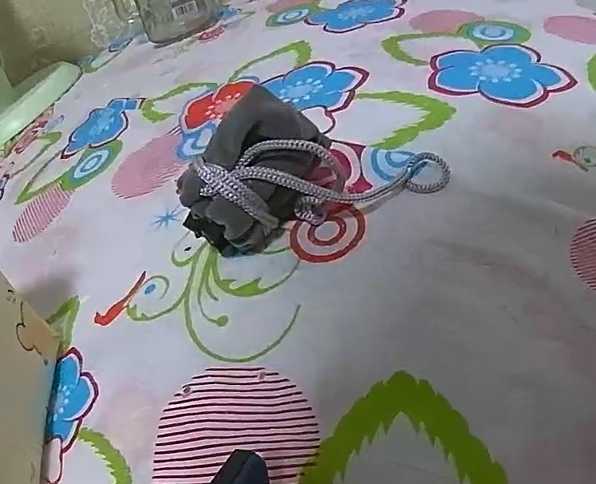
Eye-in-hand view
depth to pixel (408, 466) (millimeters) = 115
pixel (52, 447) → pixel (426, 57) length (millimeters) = 281
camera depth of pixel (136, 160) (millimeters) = 289
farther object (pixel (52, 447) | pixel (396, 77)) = pixel (396, 77)
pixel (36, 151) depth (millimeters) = 385
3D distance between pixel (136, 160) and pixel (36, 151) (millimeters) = 168
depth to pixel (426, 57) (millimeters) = 283
